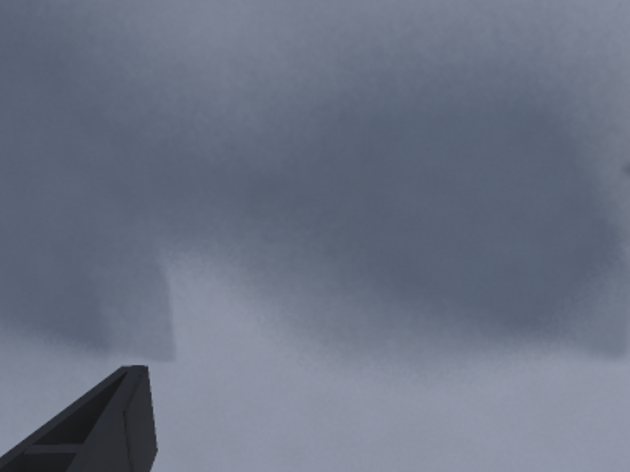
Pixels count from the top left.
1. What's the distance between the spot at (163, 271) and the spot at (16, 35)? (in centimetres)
Best guess: 4.8 centimetres.
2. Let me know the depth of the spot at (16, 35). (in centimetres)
Looks like 15.5 centimetres.
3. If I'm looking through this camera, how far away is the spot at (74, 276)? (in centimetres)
It's 17.1 centimetres away.
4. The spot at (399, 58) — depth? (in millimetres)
About 153 millimetres from the camera.
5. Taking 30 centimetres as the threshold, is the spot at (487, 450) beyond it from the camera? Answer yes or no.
No.
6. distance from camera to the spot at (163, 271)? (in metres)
Close to 0.170 metres.
